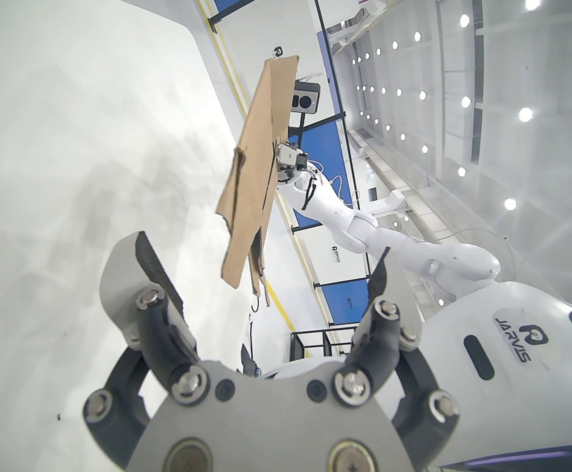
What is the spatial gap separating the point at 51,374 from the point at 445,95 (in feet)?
17.963

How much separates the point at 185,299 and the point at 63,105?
26.6 cm

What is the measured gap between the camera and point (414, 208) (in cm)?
485.3

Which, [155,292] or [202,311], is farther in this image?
[202,311]

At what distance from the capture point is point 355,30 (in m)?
4.389

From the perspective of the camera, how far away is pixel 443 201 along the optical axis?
440.8cm

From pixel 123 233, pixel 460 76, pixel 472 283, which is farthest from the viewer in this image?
pixel 460 76

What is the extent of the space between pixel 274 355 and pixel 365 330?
7.178 ft

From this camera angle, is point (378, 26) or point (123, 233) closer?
point (123, 233)

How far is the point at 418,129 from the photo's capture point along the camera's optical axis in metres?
4.541

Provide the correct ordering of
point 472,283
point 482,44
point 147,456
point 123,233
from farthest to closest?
point 482,44
point 472,283
point 123,233
point 147,456

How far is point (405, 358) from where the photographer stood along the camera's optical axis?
70 mm

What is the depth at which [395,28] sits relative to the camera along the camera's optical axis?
4.054m

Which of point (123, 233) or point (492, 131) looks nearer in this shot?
point (123, 233)

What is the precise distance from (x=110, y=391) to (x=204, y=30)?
3.086 metres

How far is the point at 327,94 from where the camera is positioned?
2495 mm

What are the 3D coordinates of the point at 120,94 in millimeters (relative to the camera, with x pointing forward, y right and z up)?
(266, -200, 191)

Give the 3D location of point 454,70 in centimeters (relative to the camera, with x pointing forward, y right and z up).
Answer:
(323.3, 300.7, 280.3)

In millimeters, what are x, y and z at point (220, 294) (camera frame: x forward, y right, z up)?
(409, -100, -104)

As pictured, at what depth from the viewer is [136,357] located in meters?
0.074

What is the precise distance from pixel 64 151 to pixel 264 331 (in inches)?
76.80

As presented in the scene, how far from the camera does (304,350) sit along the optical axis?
2.736 meters

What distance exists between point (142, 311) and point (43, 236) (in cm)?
17.7
